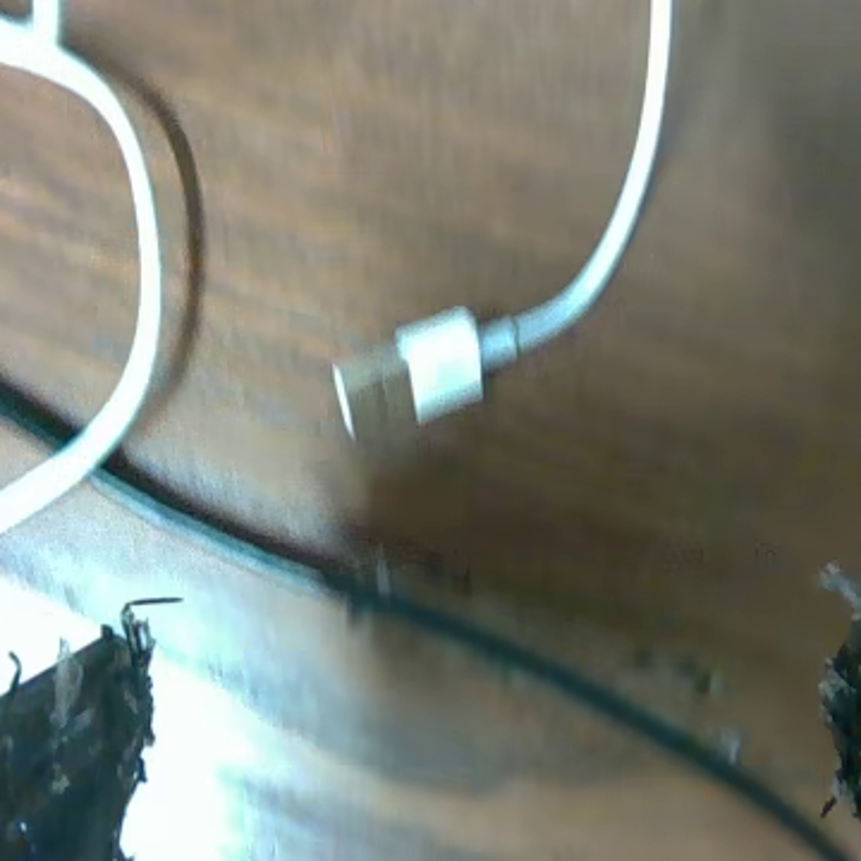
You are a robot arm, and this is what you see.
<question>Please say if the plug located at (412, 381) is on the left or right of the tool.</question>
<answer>Left</answer>
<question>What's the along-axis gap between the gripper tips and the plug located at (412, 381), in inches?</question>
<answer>Approximately 2.6 inches</answer>
